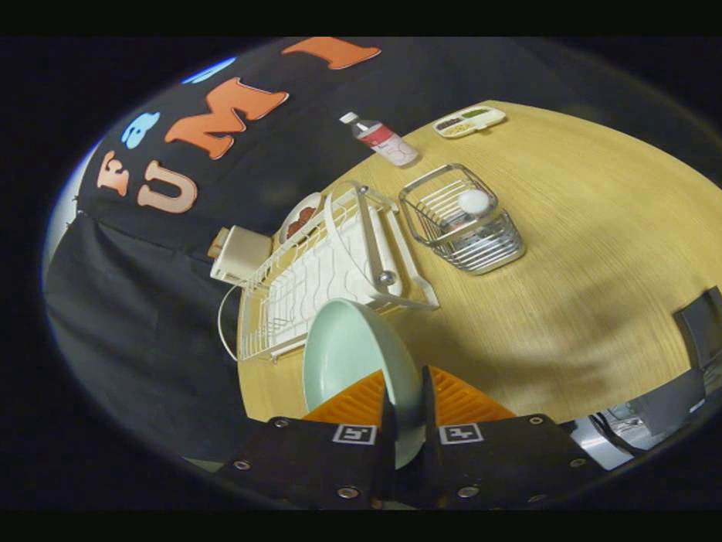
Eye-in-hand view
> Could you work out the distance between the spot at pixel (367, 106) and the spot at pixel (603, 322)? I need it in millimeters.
715 mm
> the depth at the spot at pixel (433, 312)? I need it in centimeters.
29.4 cm
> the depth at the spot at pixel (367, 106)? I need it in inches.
21.2 in
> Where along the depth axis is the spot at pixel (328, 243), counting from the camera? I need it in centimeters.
52.1 cm
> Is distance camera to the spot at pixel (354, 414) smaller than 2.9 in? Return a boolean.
false
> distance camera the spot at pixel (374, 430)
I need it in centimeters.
7.3 cm
